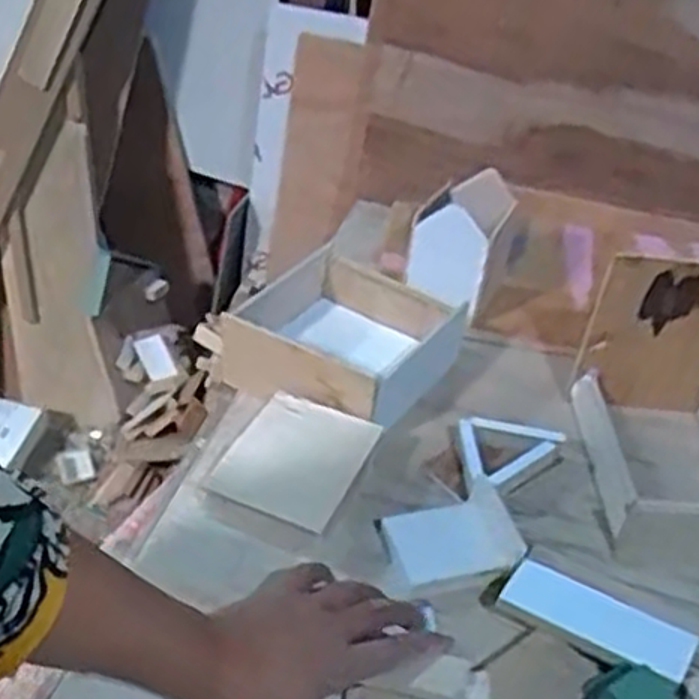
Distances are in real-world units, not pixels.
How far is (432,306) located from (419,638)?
32.2 centimetres

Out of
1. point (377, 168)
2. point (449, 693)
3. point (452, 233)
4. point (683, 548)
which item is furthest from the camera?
point (377, 168)

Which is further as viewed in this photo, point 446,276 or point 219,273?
point 219,273

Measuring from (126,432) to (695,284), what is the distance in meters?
1.12

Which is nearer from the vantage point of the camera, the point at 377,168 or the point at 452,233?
the point at 452,233

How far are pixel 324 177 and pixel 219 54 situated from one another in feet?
0.81

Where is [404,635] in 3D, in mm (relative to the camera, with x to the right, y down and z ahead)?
(33, 173, 589)

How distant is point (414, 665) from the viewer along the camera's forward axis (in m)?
0.57

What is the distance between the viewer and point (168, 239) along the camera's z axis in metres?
1.84

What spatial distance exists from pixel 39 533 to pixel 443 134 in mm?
1033

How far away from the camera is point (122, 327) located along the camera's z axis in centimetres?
169.1

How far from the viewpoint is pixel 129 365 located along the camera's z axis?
168.5cm

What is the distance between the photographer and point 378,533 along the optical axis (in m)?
0.70

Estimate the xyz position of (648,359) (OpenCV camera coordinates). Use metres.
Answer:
(0.241, 0.010, 0.821)

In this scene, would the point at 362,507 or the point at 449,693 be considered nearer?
the point at 449,693

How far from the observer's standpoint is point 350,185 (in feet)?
4.95

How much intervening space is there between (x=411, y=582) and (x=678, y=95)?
2.909 feet

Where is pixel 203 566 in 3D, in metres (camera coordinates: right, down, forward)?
(-0.103, 0.153, 0.685)

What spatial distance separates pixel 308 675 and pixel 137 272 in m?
1.23

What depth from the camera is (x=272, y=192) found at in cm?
160.3

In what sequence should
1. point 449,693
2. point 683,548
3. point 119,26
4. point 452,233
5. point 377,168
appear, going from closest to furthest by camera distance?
point 449,693 → point 683,548 → point 452,233 → point 377,168 → point 119,26

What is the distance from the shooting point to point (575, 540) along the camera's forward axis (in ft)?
2.39

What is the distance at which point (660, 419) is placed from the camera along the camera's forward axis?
2.747 ft
